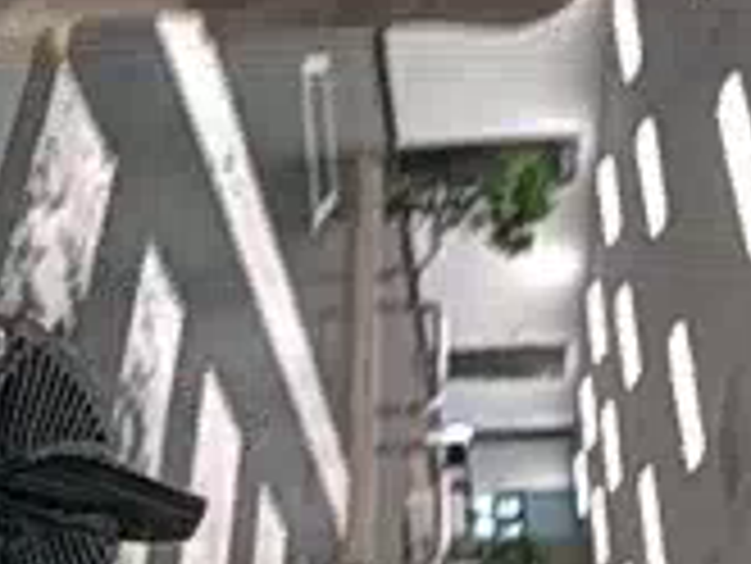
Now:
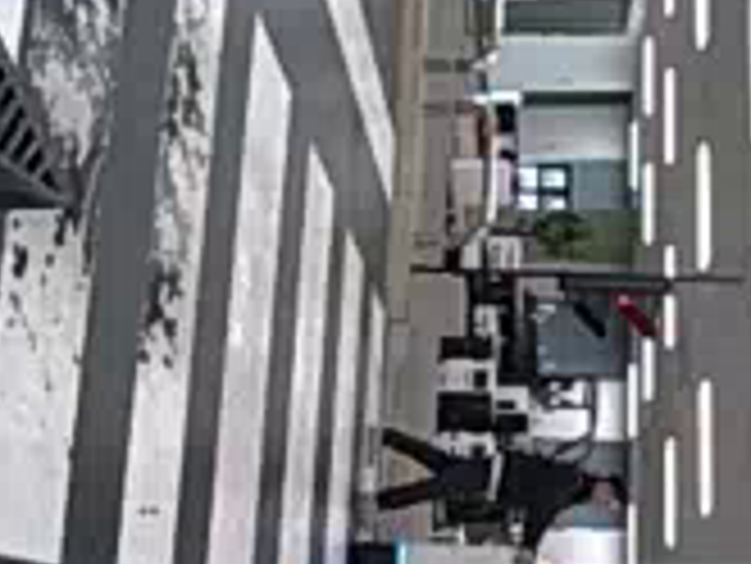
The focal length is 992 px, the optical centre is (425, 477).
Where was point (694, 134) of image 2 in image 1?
[635, 461]
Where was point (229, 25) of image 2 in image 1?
[178, 380]
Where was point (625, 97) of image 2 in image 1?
[569, 431]
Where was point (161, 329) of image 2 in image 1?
out of view
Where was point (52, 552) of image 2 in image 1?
out of view
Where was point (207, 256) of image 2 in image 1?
out of view
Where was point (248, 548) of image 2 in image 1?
out of view
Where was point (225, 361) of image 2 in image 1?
out of view
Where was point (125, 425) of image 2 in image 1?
out of view
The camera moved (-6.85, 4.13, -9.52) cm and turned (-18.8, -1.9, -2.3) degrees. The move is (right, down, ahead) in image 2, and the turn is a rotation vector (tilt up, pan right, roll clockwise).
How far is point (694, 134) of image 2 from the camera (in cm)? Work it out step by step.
In image 1: (635, 461)
Lens distortion: small
Corrected for the turn = (635, 461) rotated by (18.8, 1.9, 2.3) degrees = (691, 130)
Disparity in y = 130 − 134 = -4 px, too small to triangulate
Depth ≈ 846.7 cm
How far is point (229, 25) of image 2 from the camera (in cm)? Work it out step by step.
In image 1: (178, 380)
Lens distortion: small
Corrected for the turn = (178, 380) rotated by (18.8, 1.9, 2.3) degrees = (203, 19)
Disparity in x = 203 − 229 = -26 px
Pixels from centre = 203 − 425 = -222 px
Depth = (focal length × move right − pixels from centre × move ahead) / disparity = (992 × (-6.85) − (-222) × (-9.52)) / (-26) = (-6795.2 − 2113.44) / (-26) = -8908.64 / (-26) = 342.6 cm
